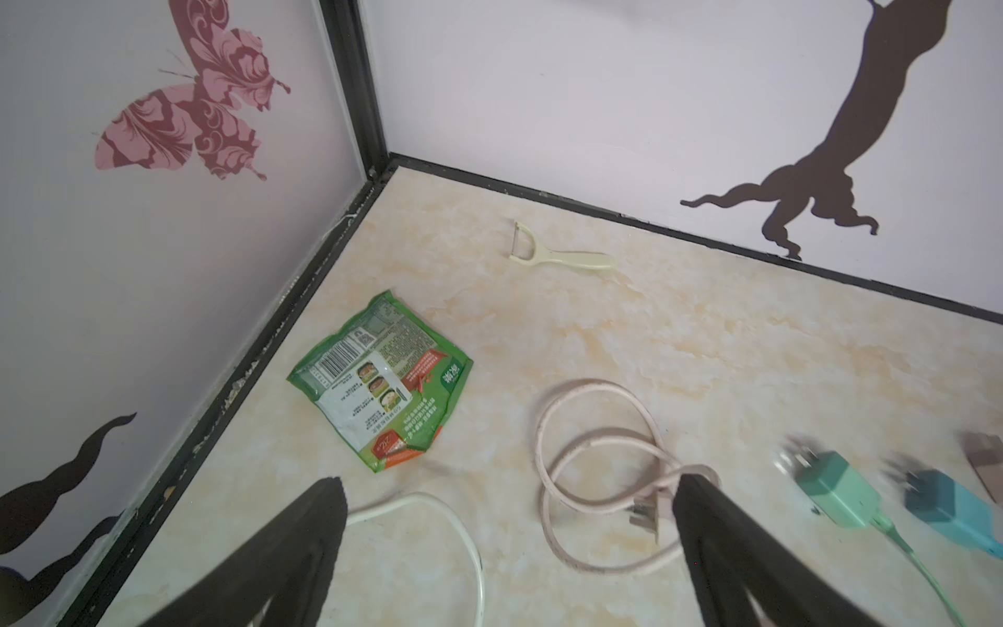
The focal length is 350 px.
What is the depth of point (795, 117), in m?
0.40
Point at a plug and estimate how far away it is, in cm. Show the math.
Location: (841, 492)
Edges: (821, 511), (859, 473)
Size in the image = √((859 − 821)² + (511 − 473)²) = 54 px
True size ≈ 4.6 cm
Distance = focal length × true size ÷ size in the image = 350 × 4.6 ÷ 54 = 29.8 cm
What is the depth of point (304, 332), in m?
0.36
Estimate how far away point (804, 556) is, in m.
0.30
